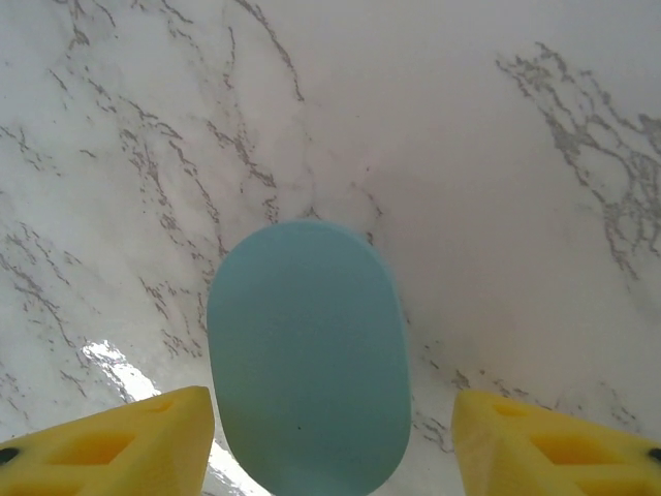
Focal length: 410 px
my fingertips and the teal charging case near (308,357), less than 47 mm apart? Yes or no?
yes
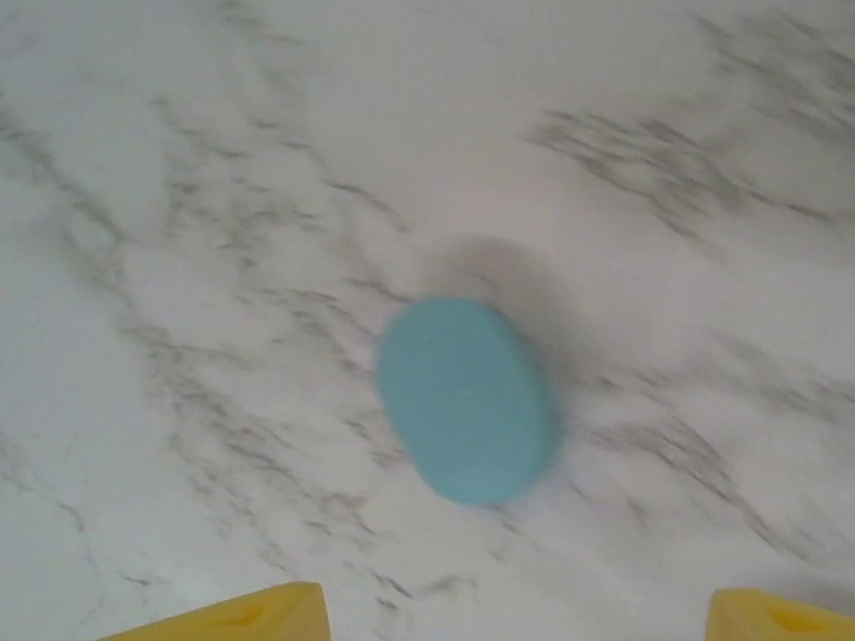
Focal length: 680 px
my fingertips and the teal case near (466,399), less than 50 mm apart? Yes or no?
no
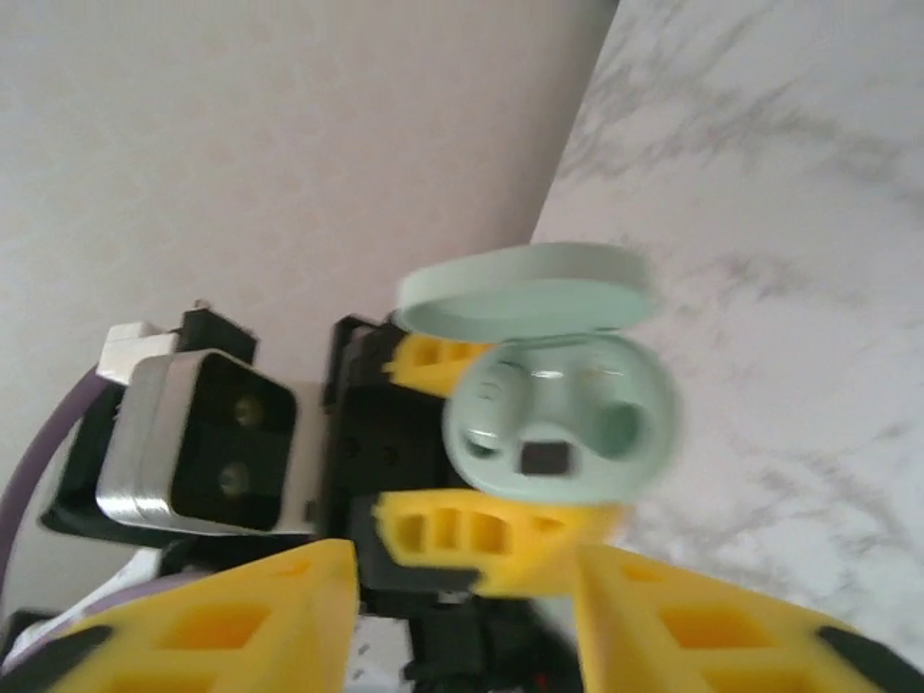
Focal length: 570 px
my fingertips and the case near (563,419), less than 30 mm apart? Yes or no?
no
